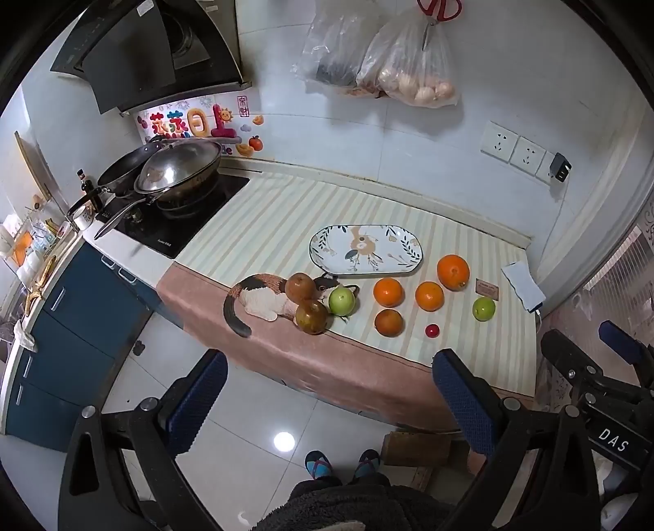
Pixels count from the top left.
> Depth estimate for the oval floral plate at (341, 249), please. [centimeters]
62 cm from the camera.
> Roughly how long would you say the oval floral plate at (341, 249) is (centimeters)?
Around 28 cm long.
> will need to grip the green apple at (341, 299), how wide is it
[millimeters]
Maybe 53 mm.
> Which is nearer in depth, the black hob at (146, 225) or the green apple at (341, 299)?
The green apple is nearer.
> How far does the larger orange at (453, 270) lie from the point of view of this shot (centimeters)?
Depth: 52 cm.
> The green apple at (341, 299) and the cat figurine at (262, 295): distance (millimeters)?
Just about 186 mm.
